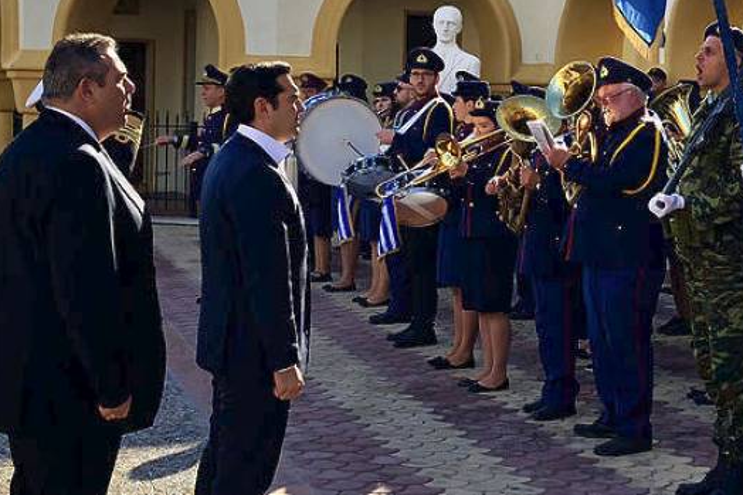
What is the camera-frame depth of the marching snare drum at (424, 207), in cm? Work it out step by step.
Edges: (394, 207), (447, 207)
Physical span across the line of sight ≈ 33.9 cm
Span in the image = 447 − 394 = 53 px
Focal length ≈ 1470 px
Depth = focal length × physical span ÷ span in the image = 1470 × 33.9 ÷ 53 = 940.2 cm
